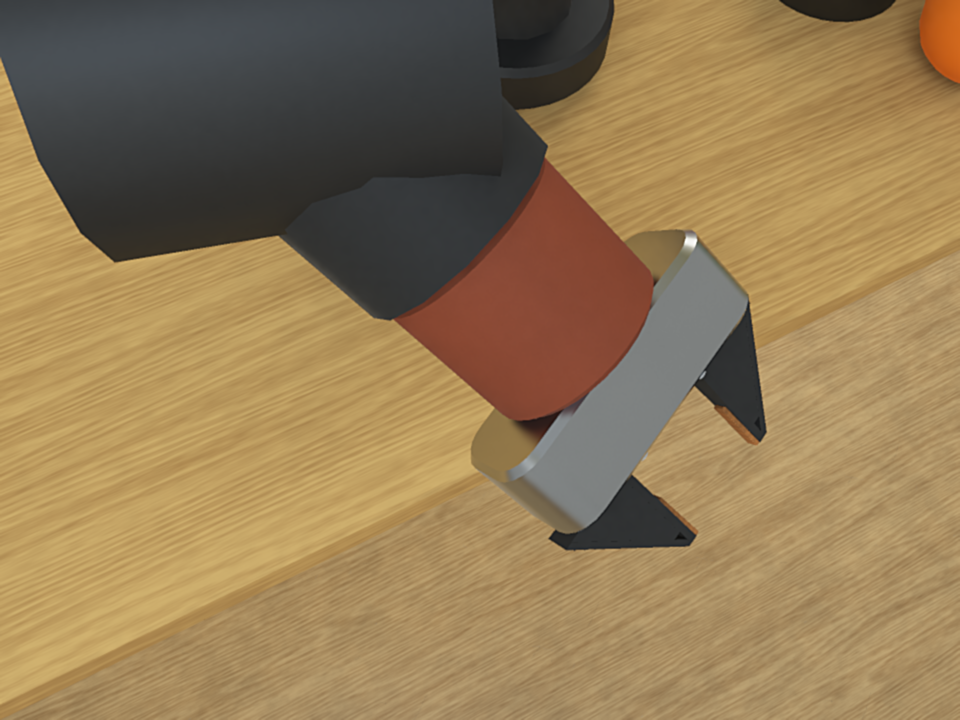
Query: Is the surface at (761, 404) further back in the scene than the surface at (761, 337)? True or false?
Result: false
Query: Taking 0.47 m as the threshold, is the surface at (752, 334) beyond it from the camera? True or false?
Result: false
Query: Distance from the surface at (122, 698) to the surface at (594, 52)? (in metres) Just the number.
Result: 1.146
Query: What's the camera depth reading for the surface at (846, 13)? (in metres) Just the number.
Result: 0.540
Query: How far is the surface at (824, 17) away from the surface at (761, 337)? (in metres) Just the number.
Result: 0.247
